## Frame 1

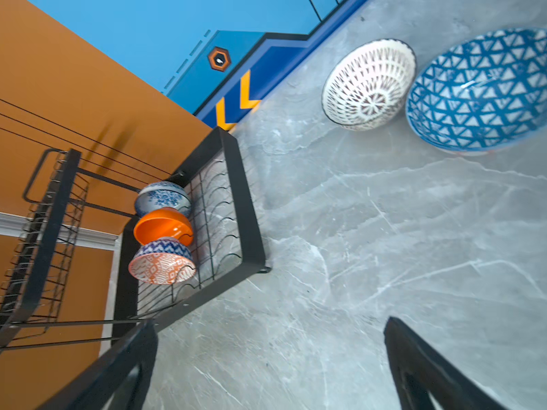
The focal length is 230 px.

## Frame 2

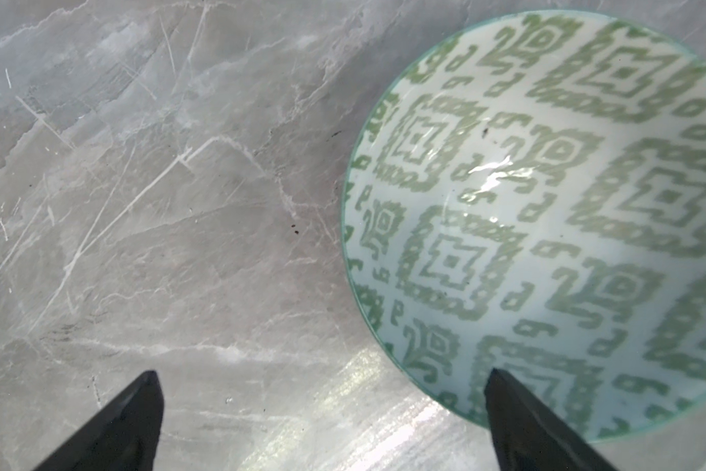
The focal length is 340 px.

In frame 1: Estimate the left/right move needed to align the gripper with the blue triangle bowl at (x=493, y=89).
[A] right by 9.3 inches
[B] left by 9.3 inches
A
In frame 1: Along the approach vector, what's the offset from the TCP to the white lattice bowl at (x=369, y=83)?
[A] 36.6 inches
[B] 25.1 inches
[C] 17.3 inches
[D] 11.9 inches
D
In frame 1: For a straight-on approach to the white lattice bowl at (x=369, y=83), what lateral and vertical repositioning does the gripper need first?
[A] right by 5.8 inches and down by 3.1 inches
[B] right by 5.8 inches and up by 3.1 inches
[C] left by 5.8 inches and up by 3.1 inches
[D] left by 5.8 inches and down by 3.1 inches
B
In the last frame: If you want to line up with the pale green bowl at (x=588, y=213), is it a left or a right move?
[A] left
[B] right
B
